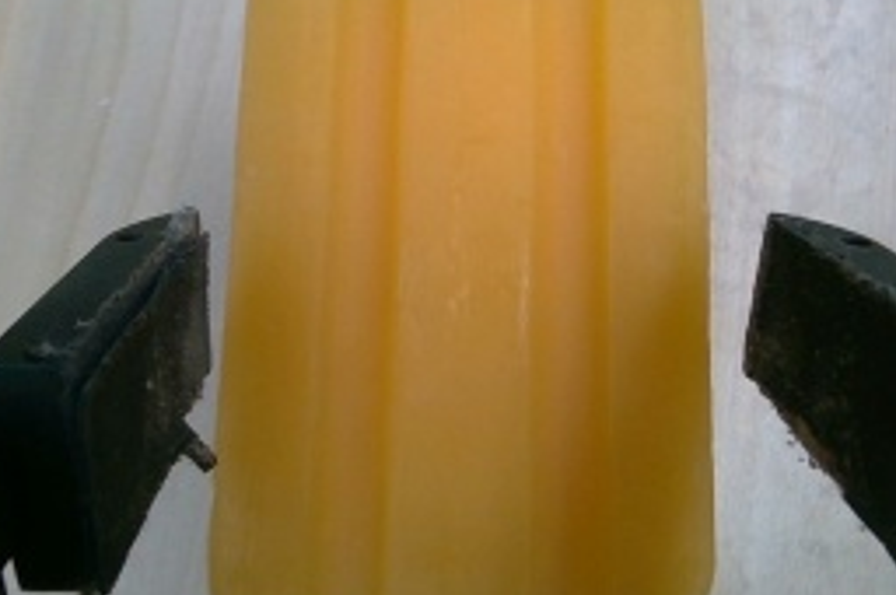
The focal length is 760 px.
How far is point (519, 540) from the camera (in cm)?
10.6
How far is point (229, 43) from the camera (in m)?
0.21
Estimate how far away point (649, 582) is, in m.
0.10
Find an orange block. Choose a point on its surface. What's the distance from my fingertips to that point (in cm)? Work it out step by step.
Where the fingertips would meet: at (478, 260), depth ≈ 11.4 cm
Orange block: at (467, 264), depth ≈ 11.0 cm
Forward = object depth - fingertip depth = 11.0 - 11.4 = -0.4 cm
Right of the fingertips ≈ -0.2 cm
Down from the fingertips ≈ 0.0 cm
Total distance = sqrt(forward^2 + right^2 + down^2) = sqrt((-0.4)^2 + (-0.2)^2 + 0.0^2) = 0.4 cm
